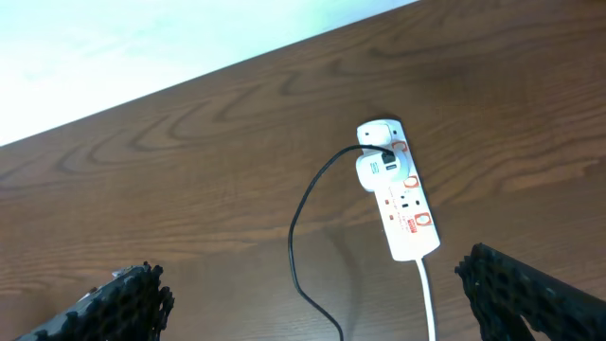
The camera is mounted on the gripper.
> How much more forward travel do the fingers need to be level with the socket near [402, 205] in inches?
11.8 inches
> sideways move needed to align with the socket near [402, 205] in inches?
Right: 5.6 inches
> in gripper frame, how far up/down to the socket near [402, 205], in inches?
Down: 6.0 inches
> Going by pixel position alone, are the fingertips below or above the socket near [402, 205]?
Below
